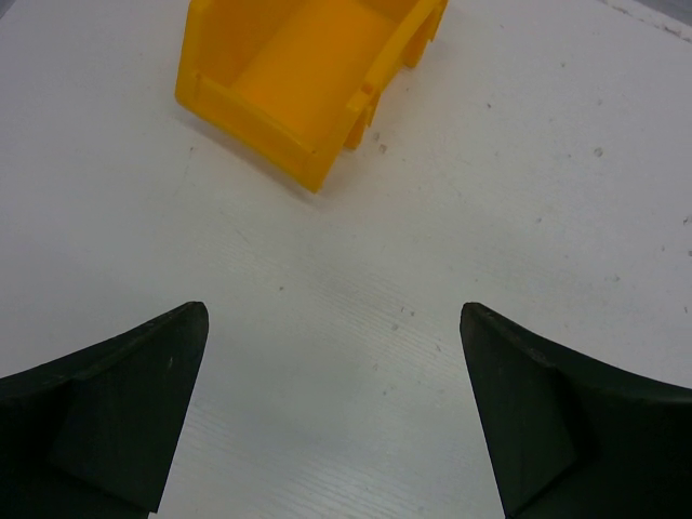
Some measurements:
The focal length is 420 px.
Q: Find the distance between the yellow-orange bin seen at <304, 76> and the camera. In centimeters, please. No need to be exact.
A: 33
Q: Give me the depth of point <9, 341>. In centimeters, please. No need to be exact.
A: 27
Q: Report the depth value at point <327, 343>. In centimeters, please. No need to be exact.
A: 29
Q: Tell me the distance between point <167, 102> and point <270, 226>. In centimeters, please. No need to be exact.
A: 13
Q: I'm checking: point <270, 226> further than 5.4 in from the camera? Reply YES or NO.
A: YES
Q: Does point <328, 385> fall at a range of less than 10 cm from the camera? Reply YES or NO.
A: NO
